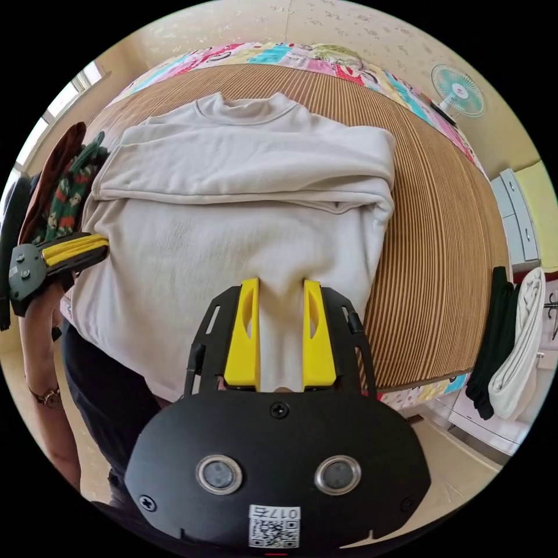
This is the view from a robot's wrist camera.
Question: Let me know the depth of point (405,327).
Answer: 195 mm.

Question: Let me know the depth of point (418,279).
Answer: 203 mm.

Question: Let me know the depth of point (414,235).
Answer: 207 mm.

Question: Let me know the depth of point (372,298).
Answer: 190 mm.

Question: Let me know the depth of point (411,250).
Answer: 204 mm.

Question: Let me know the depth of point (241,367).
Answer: 65 mm.

